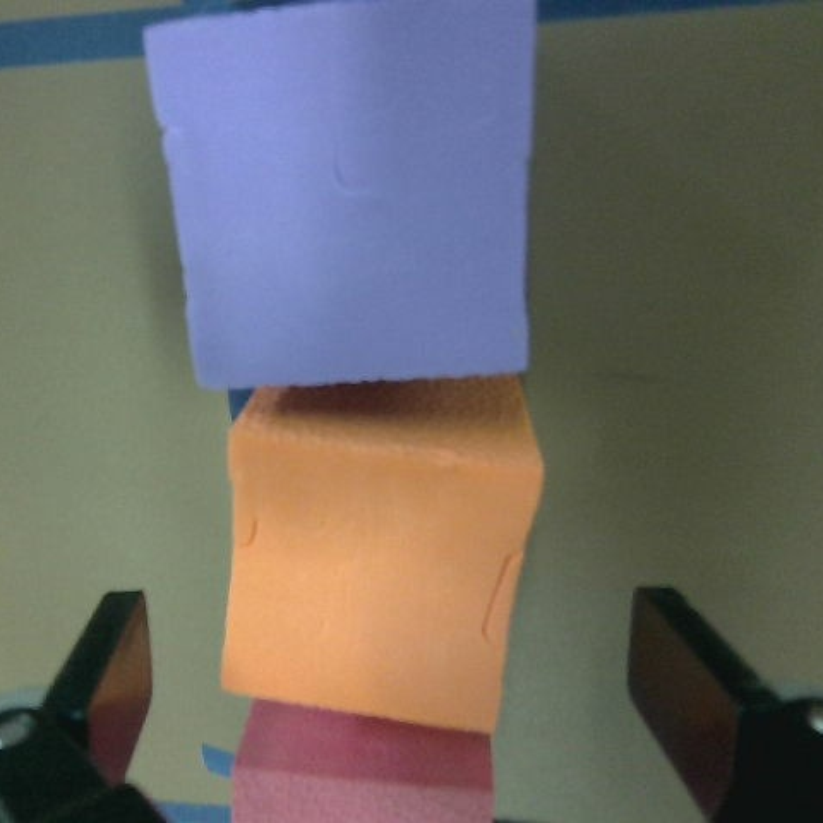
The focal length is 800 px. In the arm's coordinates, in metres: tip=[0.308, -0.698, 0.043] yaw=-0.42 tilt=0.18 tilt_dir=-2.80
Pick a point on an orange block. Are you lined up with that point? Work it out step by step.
Orange block: pixel (379, 551)
Going straight down, the gripper lands at: (389, 601)
Offset right in the image ≈ -0.002 m
Offset up in the image ≈ 0.011 m
Image right, in the arm's axes = (cos(yaw), sin(yaw)) = (cos(-0.42), sin(-0.42)) = (0.913, -0.408)
Image up, in the arm's axes = (-sin(yaw), cos(yaw)) = (0.408, 0.913)
Move = offset right × image right + offset up × image up = -0.002 × (0.913, -0.408) + 0.011 × (0.408, 0.913) = (0.003, 0.011) m
Target = tip + move = (0.308, -0.698) + (0.003, 0.011) = (0.311, -0.687) m
Length of the move = √(0.003² + 0.011²) = 0.011 m
Lined up (within 0.02 m)? 0.011 < 0.02, so yes
